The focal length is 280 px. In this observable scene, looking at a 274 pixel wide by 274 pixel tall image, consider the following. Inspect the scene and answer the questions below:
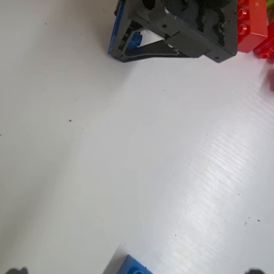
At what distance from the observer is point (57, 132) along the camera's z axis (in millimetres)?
232

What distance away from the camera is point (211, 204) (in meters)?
0.255

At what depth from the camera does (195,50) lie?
7.49 inches

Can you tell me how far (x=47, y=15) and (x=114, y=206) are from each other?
16.6 centimetres

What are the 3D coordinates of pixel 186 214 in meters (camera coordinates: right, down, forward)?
(0.043, 0.062, 0.248)

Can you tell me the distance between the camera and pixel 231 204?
0.852 feet

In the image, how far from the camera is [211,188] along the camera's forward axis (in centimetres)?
25.8

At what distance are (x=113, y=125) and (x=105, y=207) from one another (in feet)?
0.209

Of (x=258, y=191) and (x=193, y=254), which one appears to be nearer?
(x=193, y=254)

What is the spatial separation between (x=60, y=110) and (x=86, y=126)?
0.024m

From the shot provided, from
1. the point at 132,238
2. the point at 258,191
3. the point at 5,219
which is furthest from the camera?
the point at 258,191

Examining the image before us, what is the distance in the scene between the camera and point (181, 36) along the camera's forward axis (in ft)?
0.589

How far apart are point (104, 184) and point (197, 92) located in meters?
0.121

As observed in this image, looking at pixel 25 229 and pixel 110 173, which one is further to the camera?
pixel 110 173

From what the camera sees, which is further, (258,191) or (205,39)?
(258,191)

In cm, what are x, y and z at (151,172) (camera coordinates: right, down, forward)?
(1.3, 2.8, 24.6)

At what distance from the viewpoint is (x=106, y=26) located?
25.9cm

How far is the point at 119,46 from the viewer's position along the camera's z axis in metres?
0.233

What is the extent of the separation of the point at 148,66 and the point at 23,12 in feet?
0.391

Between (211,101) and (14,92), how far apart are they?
178 millimetres

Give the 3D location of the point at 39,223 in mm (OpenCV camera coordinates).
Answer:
(-74, 61, 217)

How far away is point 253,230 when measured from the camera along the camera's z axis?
0.855 feet

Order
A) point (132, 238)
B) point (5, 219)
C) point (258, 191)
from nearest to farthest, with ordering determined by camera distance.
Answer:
point (5, 219) → point (132, 238) → point (258, 191)
